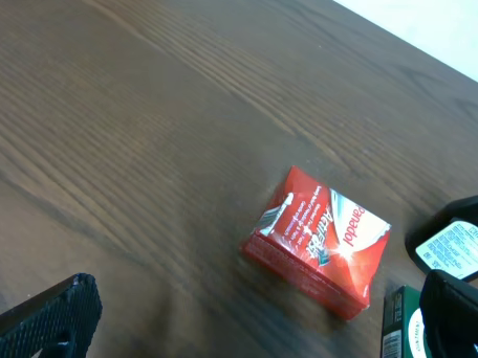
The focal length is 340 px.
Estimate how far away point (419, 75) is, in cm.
48.2
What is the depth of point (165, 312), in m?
0.198
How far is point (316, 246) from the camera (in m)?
0.216
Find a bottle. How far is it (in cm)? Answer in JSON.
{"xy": [470, 241], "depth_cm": 23.1}
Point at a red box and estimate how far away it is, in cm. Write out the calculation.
Position in the image: (318, 239)
Edge pixels: (267, 209), (374, 275)
Apparent span = sqrt((374 - 267)**2 + (275 - 209)**2) = 126 px
Physical span ~ 8.1 cm
Depth = focal length * physical span / apparent span = 340 * 8.1 / 126 = 21.9 cm
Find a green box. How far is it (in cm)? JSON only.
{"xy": [404, 341], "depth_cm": 20.3}
